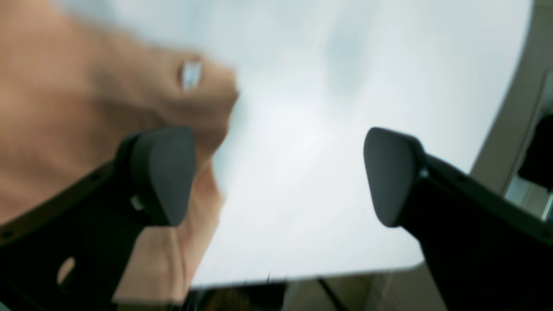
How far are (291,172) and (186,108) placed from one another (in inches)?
4.42

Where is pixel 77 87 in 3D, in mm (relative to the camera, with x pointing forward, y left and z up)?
(150, 127, 44)

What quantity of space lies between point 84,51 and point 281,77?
0.135 metres

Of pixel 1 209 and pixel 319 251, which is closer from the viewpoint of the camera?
pixel 1 209

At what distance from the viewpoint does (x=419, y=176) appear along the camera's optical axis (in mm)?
65

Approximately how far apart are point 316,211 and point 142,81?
0.201m

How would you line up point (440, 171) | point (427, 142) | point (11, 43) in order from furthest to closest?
point (427, 142) > point (11, 43) > point (440, 171)

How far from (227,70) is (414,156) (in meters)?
0.153

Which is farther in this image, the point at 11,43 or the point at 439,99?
the point at 439,99

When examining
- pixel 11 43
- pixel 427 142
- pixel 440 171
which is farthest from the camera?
pixel 427 142

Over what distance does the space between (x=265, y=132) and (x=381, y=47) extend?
14.2 centimetres

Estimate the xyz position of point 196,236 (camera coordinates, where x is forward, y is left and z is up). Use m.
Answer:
(0.212, 0.072, -0.072)

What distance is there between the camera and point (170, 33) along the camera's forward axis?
160 mm

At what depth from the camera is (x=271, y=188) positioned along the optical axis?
23.0cm

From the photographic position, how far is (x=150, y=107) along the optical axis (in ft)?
0.548

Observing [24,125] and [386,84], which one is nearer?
[24,125]

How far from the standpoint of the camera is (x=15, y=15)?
0.129 meters

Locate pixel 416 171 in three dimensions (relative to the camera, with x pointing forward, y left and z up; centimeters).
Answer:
(6.5, -3.9, -0.4)

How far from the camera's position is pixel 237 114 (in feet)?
0.640

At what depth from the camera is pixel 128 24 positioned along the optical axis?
0.150m

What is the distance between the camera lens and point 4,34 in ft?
0.427

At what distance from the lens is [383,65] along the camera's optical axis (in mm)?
237

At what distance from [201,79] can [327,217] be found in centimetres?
19.4
